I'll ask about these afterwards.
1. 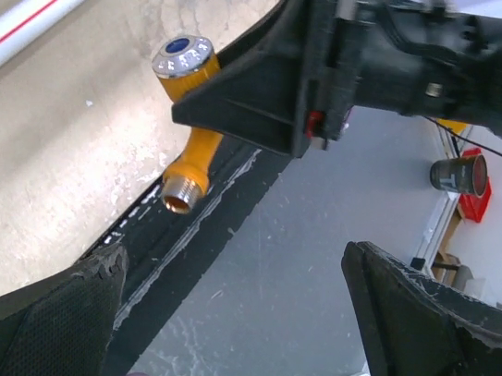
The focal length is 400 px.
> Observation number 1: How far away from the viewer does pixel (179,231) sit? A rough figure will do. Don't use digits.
Seventeen inches.
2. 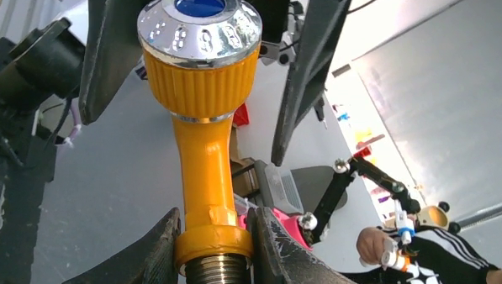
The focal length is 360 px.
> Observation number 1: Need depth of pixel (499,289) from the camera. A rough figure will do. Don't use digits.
Ninety-four inches.
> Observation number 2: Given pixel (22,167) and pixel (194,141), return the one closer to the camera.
Pixel (194,141).
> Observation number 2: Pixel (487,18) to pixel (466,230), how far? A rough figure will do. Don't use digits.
Sixty-five inches.
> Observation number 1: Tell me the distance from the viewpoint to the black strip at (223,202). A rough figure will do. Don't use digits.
Eighteen inches.
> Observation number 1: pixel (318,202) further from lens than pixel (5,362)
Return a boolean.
True
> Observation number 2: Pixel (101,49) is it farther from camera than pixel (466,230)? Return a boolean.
False
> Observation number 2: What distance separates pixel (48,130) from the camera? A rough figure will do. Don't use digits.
Twenty-one inches.
